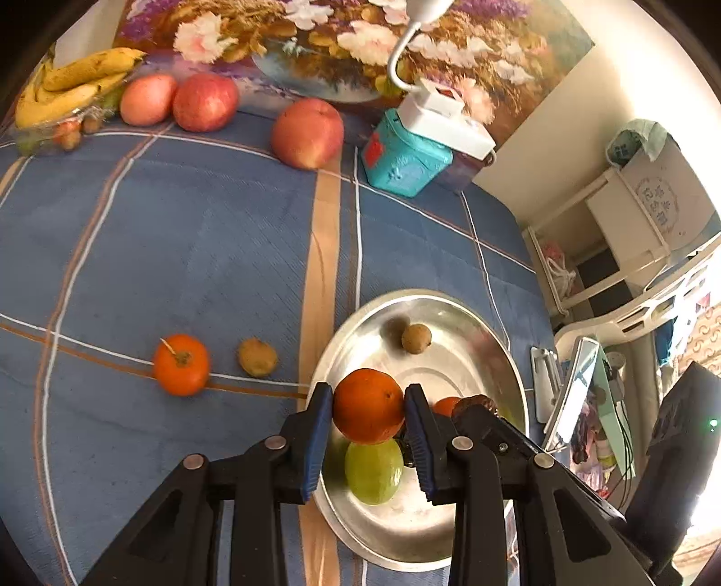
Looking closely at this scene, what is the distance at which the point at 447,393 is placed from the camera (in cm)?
24.3

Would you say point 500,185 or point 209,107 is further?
point 500,185

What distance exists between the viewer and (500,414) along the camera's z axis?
0.255 m

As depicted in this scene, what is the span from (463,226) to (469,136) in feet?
0.472

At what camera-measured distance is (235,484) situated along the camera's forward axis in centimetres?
6.2

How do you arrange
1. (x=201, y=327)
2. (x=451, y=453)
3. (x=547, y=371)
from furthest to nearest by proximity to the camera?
(x=547, y=371) > (x=201, y=327) > (x=451, y=453)

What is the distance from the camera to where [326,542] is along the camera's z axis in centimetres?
14.4

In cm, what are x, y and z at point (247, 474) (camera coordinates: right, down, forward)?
(-3.1, 4.2, 6.0)

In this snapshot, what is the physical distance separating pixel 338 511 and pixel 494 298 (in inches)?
12.12

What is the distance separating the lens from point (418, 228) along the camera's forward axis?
1.000ft

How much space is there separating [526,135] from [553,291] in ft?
1.023

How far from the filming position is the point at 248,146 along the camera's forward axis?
9.17 inches

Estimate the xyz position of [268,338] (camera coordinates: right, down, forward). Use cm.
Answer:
(-6.6, 1.5, 18.3)

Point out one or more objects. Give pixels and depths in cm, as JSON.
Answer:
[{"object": "stemmed tangerine", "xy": [181, 364], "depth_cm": 12.5}, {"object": "orange tangerine", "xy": [367, 403], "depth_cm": 11.0}, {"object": "small brown fruit", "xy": [257, 357], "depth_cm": 15.8}, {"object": "round metal plate", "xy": [449, 303], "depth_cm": 23.9}, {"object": "teal box", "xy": [406, 157], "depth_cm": 25.9}]

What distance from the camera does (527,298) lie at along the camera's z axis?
0.393 meters

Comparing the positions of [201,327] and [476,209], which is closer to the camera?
[201,327]

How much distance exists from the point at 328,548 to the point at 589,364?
14.91 inches

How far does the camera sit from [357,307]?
0.735 feet
